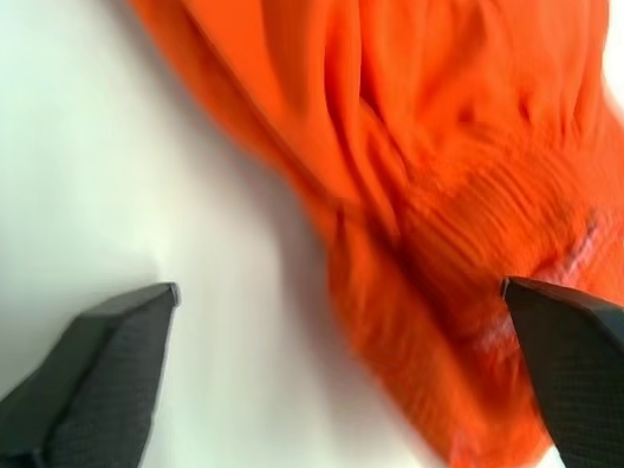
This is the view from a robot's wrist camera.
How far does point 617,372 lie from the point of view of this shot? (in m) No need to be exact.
0.07 m
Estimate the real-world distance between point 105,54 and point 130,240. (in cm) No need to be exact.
4 cm
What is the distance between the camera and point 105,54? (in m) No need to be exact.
0.10 m
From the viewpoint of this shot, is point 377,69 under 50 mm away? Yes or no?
no
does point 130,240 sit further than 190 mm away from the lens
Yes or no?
no
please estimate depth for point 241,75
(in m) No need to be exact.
0.09 m
